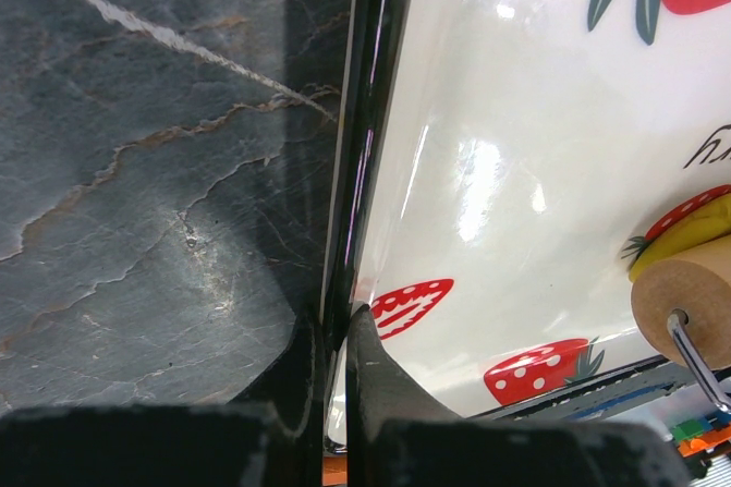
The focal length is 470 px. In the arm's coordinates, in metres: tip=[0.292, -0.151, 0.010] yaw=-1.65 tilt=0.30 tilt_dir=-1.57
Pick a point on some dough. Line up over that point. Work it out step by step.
Dough: at (711, 211)
Where the gripper would land: (334, 308)
Error right in the picture ≈ 0.147 m
Error up in the picture ≈ 0.004 m
Picture right, in the arm's axes = (cos(yaw), sin(yaw)) = (cos(-1.65), sin(-1.65)) = (-0.079, -0.997)
Picture up, in the arm's axes = (-sin(yaw), cos(yaw)) = (0.997, -0.079)
Move = error right * picture right + error up * picture up = 0.147 * (-0.079, -0.997) + 0.004 * (0.997, -0.079) = (-0.008, -0.147) m
Target = tip + move = (0.292, -0.151) + (-0.008, -0.147) = (0.284, -0.298) m
Distance to move = sqrt((-0.008)^2 + (-0.147)^2) = 0.147 m
Already lined up (within 0.02 m)? 0.147 >= 0.02, so no
